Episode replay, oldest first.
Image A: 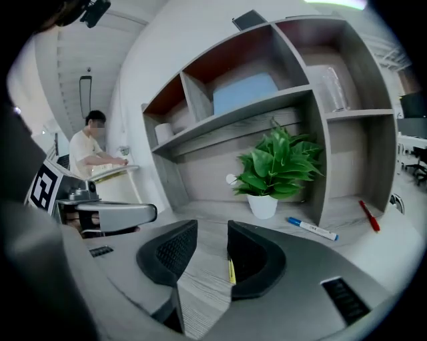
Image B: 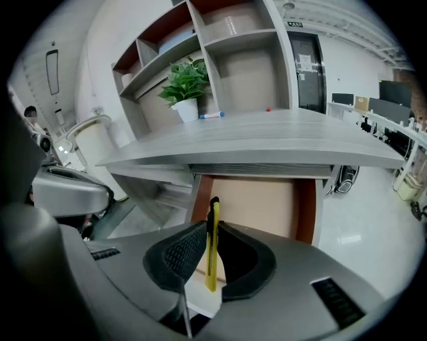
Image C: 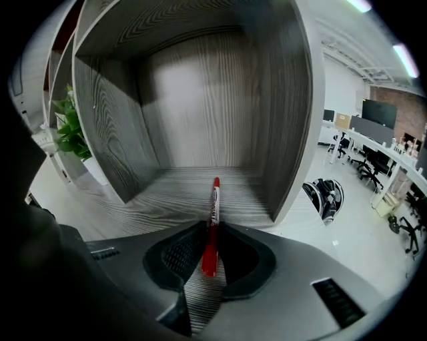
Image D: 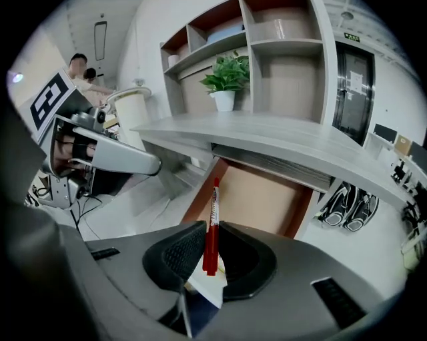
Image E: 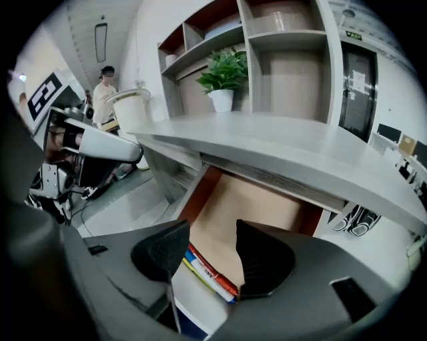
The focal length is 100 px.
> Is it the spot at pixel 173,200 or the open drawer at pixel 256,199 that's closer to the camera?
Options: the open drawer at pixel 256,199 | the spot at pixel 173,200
the open drawer at pixel 256,199
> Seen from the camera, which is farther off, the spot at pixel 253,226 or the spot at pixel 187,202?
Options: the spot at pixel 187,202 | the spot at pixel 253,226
the spot at pixel 187,202
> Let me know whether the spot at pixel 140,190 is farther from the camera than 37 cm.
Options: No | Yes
Yes
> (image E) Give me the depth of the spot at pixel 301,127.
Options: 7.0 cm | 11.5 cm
11.5 cm
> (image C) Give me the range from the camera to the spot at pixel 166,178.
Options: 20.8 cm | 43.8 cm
20.8 cm
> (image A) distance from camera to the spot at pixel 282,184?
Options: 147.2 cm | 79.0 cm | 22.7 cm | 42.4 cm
22.7 cm
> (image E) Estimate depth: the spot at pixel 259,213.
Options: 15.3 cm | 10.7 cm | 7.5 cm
15.3 cm
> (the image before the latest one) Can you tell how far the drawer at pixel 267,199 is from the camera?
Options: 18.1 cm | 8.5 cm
18.1 cm
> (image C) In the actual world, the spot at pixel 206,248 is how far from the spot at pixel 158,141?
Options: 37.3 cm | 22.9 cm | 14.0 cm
22.9 cm
